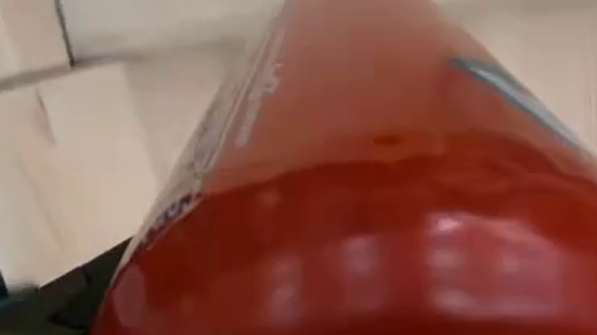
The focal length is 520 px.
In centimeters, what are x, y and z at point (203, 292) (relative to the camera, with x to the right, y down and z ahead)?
(-0.9, 1.2, 5.3)

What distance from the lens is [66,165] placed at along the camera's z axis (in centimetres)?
27.3

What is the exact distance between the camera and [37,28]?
0.811ft

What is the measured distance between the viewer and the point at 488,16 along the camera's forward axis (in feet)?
0.704

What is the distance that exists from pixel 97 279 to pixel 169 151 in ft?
0.638

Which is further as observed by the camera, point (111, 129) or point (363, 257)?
point (111, 129)

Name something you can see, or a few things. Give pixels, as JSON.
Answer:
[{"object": "red can", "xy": [403, 193]}]

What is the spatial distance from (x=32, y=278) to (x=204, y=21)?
181mm

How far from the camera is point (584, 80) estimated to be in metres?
0.236

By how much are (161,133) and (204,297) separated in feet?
0.715

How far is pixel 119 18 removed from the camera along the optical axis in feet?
0.699

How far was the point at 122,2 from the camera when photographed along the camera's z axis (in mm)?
210

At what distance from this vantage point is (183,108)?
25.3cm

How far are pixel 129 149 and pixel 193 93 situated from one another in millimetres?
48

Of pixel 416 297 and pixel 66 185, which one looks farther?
pixel 66 185

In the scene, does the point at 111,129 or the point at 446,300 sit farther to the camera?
the point at 111,129

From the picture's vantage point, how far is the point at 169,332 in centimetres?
5.4

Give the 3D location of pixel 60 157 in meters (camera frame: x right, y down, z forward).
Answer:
(-0.122, -0.005, 0.272)
